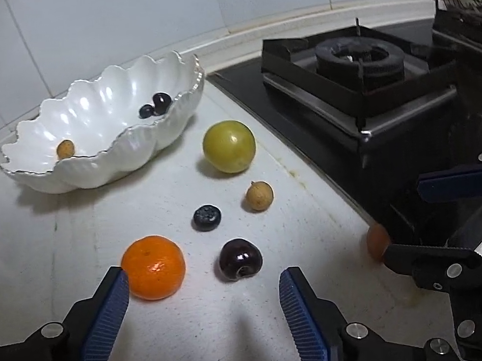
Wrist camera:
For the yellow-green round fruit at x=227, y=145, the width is 5 cm.
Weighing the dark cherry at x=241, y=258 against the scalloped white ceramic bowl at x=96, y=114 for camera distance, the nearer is the dark cherry.
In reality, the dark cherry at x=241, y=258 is 3 cm wide.
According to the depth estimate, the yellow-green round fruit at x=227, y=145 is 25 cm from the camera.
